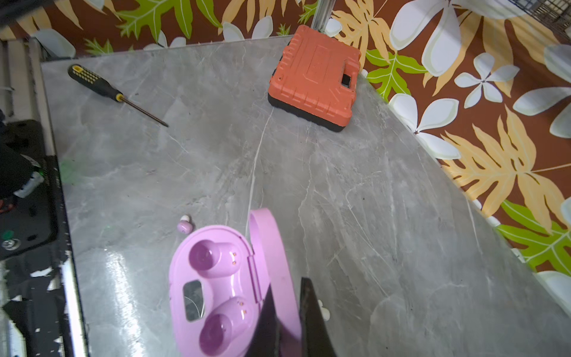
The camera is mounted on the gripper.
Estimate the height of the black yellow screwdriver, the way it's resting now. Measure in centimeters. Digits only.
2.8

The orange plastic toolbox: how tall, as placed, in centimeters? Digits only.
6.0

